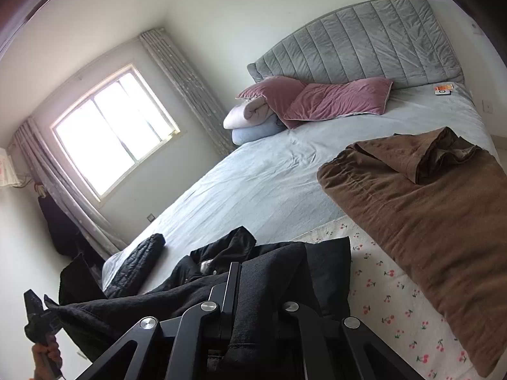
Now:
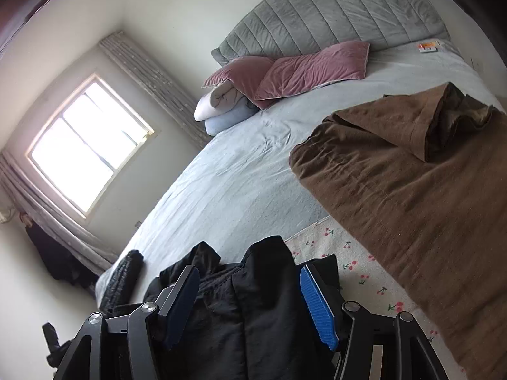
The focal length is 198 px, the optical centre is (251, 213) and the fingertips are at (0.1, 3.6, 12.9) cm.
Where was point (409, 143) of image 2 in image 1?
[405, 170]
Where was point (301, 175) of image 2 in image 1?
[326, 185]
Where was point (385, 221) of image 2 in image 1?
[383, 217]
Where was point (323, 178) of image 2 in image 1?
[343, 188]
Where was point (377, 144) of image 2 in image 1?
[384, 169]
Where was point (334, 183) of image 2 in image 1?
[351, 193]
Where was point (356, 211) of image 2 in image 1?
[364, 211]
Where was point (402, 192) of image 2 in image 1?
[396, 200]
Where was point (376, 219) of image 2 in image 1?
[377, 216]
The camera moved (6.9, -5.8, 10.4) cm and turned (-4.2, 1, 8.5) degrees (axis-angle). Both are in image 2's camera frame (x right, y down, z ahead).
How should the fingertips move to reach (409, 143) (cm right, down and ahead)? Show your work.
Same point in image 1: (405, 170)
Lens distortion: too large to triangulate
Depth ≈ 19.3 cm
Right of the camera ≈ 21.4 cm
Down from the camera ≈ -9.6 cm
From the fingertips = (right, down, depth) − fingertips = (21.4, -9.6, 19.3) − (0.1, 3.6, 12.9) = (21.3, -13.2, 6.4) cm
Between the fingers? no
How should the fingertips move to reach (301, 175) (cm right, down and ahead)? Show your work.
Same point in image 1: (326, 185)
Lens distortion: too large to triangulate
Depth ≈ 34.4 cm
Right of the camera ≈ 8.8 cm
Down from the camera ≈ -6.9 cm
From the fingertips = (right, down, depth) − fingertips = (8.8, -6.9, 34.4) − (0.1, 3.6, 12.9) = (8.7, -10.5, 21.5) cm
Between the fingers? no
